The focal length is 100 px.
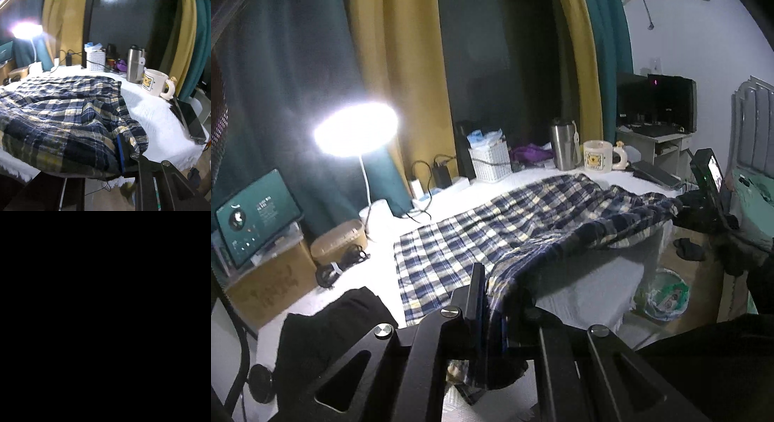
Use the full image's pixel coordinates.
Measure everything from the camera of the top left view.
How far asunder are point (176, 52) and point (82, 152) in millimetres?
710

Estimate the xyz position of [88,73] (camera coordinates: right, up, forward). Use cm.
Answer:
(-8.9, 16.8, 50.5)

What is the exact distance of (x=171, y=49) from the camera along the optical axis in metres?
0.49

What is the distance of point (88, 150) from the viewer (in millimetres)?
66

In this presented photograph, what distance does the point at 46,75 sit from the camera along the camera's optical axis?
481mm

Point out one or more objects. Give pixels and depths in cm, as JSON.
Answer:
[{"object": "white-covered bench", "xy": [151, 114], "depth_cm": 24.8}]

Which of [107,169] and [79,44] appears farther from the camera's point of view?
[79,44]

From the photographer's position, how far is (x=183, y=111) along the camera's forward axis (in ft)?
0.76

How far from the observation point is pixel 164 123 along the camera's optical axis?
8.57 inches

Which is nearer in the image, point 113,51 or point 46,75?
point 46,75

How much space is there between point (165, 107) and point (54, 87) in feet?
1.28

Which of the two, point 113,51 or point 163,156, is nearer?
point 163,156

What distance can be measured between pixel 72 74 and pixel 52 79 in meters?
0.12

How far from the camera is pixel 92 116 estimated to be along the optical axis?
14.0 centimetres

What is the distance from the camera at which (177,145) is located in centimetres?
16.3

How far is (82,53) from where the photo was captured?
54.4cm

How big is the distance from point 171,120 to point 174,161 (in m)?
0.12

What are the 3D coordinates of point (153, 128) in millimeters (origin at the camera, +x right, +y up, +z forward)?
(108, -50, 206)
